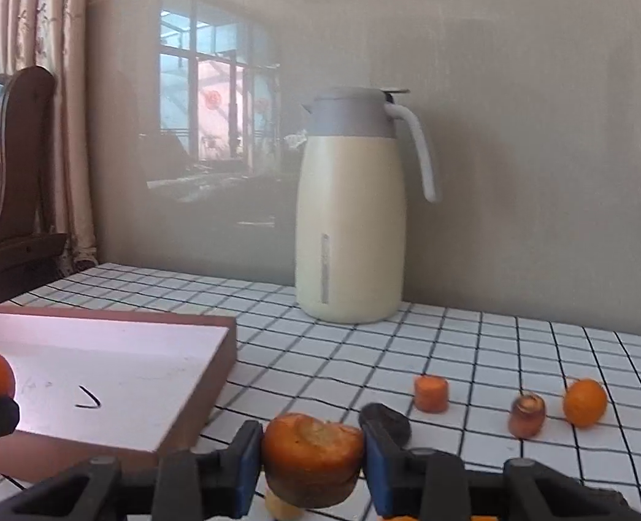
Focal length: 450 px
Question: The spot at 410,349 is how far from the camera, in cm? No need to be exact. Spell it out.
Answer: Forty-seven centimetres

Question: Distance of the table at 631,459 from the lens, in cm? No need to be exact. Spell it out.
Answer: Twenty-seven centimetres

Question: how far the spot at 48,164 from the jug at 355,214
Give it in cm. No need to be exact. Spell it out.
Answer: Sixty-four centimetres

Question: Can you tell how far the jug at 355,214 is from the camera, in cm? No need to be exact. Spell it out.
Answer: Fifty centimetres

